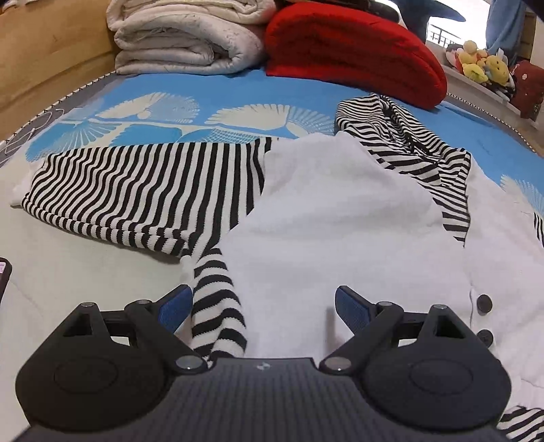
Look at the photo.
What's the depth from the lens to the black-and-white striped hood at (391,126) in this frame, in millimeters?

437 mm

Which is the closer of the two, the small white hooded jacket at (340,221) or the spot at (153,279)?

the spot at (153,279)

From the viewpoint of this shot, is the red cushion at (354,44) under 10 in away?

no

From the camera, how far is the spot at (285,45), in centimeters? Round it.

58 cm

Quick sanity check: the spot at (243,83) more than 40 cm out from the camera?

yes

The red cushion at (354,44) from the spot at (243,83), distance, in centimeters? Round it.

33 cm

